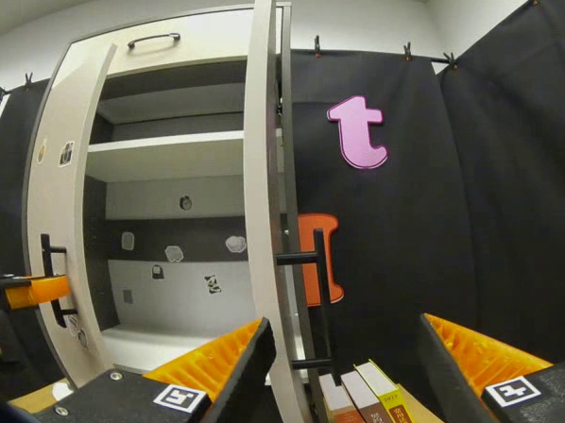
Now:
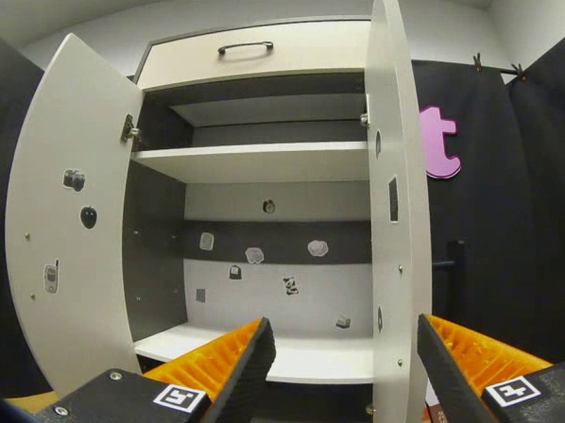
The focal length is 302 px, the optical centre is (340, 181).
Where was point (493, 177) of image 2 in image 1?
[421, 166]
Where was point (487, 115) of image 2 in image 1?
[415, 104]
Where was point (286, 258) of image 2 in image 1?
[205, 255]
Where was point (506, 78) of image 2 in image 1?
[438, 67]
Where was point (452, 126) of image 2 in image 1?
[377, 115]
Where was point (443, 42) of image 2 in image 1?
[377, 33]
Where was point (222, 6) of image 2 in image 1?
[158, 2]
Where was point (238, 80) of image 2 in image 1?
[149, 72]
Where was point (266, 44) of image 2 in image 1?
[174, 36]
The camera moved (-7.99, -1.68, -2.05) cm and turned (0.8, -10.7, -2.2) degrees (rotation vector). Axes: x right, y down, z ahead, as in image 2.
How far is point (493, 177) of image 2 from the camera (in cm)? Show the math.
Same point in image 1: (421, 166)
Lens distortion: too large to triangulate
Estimated depth ≈ 106.8 cm
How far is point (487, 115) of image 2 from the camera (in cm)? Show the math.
Same point in image 1: (415, 104)
Lens distortion: too large to triangulate
Estimated depth ≈ 116.3 cm
